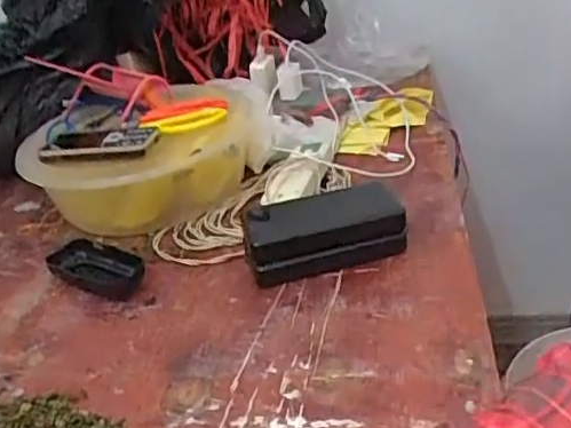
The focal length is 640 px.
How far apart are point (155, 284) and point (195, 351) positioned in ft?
0.374

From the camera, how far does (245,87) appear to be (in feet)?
2.836

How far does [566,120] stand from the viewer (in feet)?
3.859

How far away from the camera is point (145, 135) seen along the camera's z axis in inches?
27.54

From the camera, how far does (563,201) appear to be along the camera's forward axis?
130.7cm

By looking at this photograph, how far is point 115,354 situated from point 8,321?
14.3cm

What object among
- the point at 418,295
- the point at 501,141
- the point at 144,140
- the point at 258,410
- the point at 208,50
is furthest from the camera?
the point at 501,141

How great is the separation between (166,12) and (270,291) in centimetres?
53.7

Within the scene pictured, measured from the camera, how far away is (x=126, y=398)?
20.42 inches

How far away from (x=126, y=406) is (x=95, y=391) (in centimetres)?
3.4

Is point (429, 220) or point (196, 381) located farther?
point (429, 220)

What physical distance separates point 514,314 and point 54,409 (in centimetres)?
121.8

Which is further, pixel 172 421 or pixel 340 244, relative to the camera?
pixel 340 244

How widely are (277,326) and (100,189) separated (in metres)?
0.274

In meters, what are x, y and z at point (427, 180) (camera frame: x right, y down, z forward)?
(0.166, -0.040, 0.756)

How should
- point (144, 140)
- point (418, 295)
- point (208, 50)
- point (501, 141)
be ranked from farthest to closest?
point (501, 141), point (208, 50), point (144, 140), point (418, 295)

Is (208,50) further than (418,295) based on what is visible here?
Yes

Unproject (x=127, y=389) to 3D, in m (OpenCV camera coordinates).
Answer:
(-0.129, 0.144, 0.527)

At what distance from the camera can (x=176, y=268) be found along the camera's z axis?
666mm

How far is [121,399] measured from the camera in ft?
1.699

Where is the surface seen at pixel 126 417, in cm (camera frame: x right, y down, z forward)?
(-12.4, 15.8, 50.1)

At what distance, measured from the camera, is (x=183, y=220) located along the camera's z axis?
2.500ft

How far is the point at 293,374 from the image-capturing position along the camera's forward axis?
51.3cm
